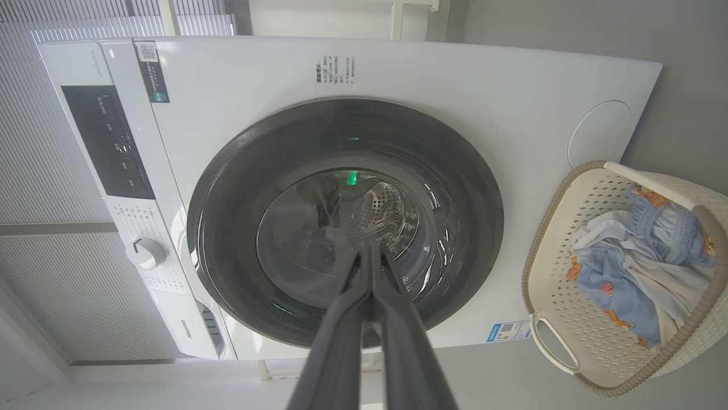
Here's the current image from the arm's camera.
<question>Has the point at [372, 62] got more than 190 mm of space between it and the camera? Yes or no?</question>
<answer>yes</answer>
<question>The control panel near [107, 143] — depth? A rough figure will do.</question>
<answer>360 mm</answer>
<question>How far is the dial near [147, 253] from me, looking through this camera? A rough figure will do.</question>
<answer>433 mm</answer>
